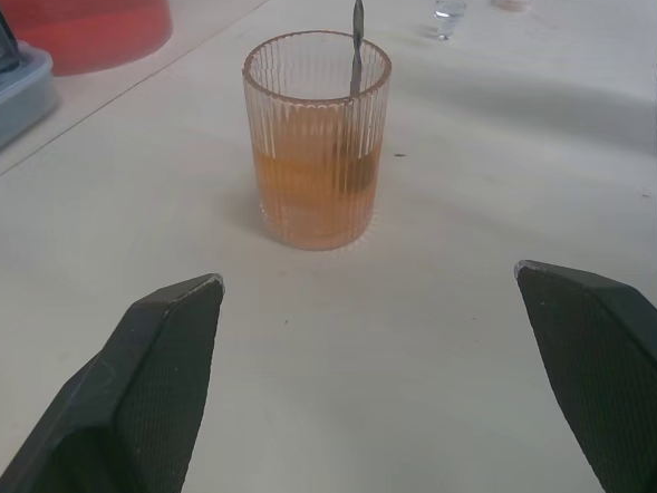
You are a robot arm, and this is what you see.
Measured from the camera, pixel (320, 349) is 20.9 cm away.
In camera coordinates, pixel (334, 364) has a depth of 20.4 cm.
Of pixel (624, 461) and pixel (347, 73), nearest the camera position is pixel (624, 461).
From where the picture was taken, pixel (384, 197) is about 27.6 cm away.
Relative to the camera, pixel (459, 144) sits at a depth of 31.1 cm.
Pixel (521, 22) lies at roughly 44.3 cm from the camera.
